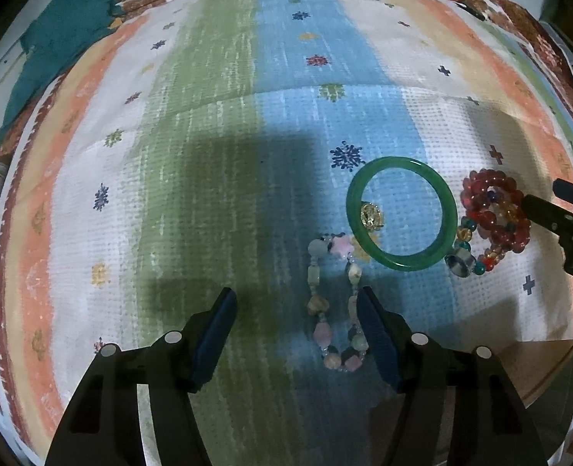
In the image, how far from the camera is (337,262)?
0.129m

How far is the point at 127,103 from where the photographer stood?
17.4 centimetres

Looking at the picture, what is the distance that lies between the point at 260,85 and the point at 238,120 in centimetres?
4.2

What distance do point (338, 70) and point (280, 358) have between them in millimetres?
222

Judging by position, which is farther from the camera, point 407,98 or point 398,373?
point 407,98

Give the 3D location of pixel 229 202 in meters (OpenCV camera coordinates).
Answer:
(-0.034, -0.018, 0.140)

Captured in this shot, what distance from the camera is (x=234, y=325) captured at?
0.394 feet

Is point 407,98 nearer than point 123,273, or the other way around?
point 123,273

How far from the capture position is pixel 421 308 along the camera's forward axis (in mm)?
119

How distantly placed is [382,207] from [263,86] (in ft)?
0.438

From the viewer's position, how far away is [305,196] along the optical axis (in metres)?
0.140

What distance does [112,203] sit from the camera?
143 mm

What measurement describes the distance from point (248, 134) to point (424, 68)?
7.66 inches

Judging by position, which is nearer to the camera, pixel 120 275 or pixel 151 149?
pixel 120 275

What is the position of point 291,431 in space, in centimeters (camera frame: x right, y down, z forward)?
(0.2, 11.3, 10.0)

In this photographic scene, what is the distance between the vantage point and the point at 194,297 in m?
0.125

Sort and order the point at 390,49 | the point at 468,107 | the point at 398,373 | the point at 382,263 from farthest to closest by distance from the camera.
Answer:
the point at 390,49 → the point at 468,107 → the point at 382,263 → the point at 398,373

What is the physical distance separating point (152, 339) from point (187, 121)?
15.6cm

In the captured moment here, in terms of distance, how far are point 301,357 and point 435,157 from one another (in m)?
0.158

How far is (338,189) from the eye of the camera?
140 mm

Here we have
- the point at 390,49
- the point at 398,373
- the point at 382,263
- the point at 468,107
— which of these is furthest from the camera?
the point at 390,49

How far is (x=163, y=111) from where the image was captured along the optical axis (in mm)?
165

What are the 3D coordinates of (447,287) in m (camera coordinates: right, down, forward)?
(0.100, 0.034, 0.121)
